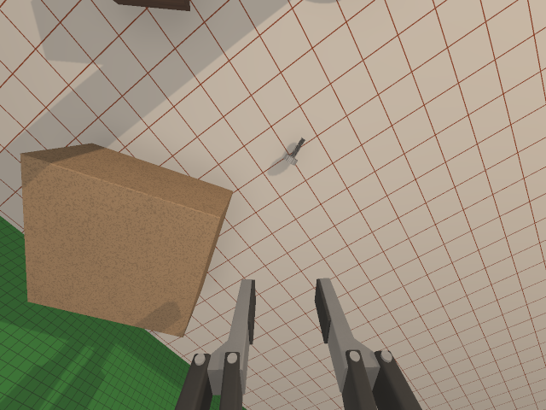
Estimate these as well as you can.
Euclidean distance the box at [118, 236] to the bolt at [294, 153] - 7.0 inches
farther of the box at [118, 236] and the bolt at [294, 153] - The bolt
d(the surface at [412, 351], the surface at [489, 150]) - 12.6 inches
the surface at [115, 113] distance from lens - 8.5 inches
